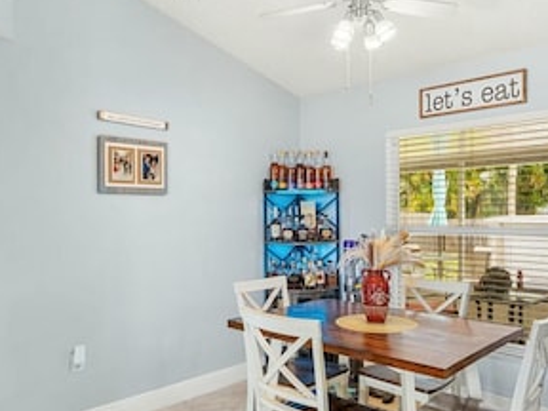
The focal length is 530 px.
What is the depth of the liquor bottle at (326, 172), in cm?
441.8
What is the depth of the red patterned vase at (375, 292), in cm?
274.4
